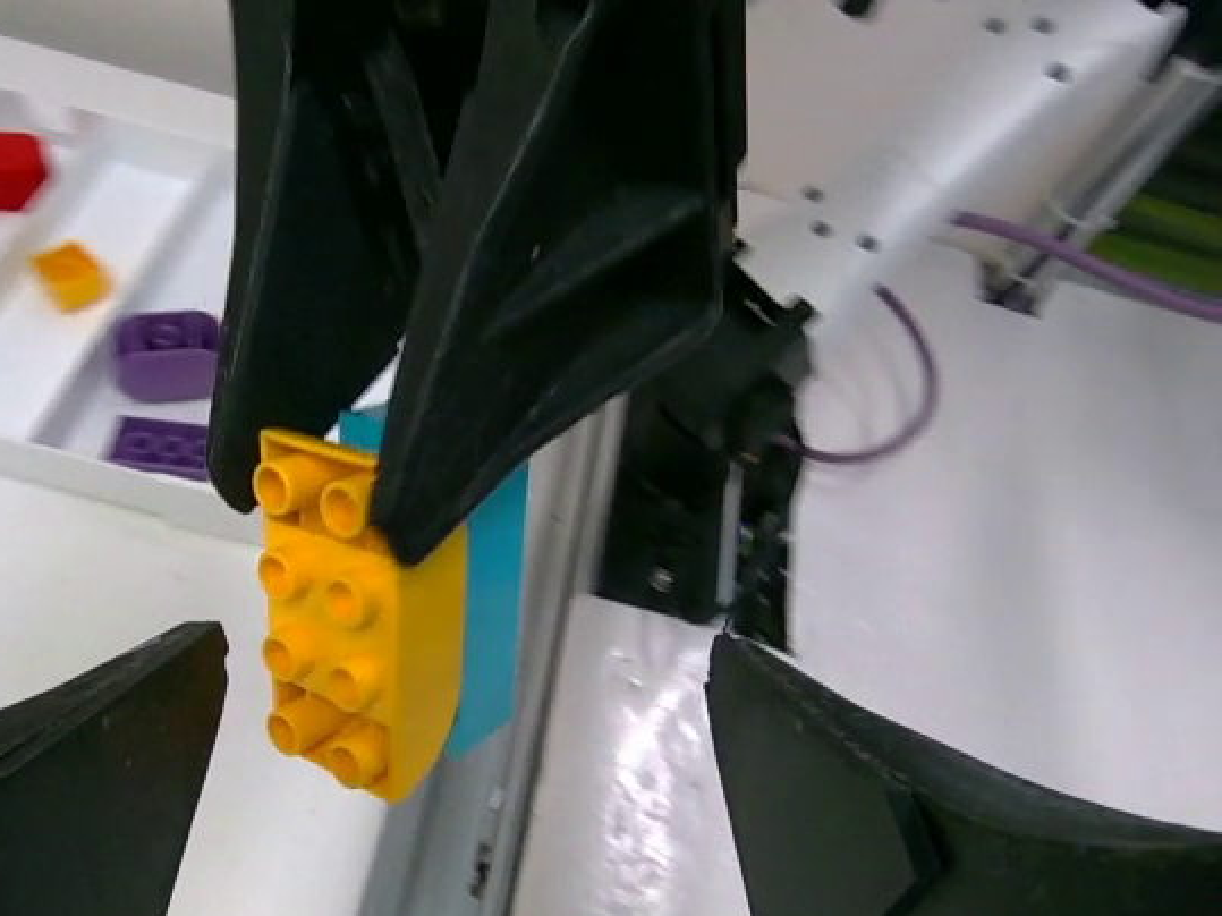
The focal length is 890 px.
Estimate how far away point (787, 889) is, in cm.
10.8
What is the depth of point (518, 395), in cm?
14.4
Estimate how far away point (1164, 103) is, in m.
0.543
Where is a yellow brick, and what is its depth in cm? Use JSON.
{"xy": [363, 647], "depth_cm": 14.9}
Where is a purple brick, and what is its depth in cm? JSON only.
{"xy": [166, 352], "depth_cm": 47.9}
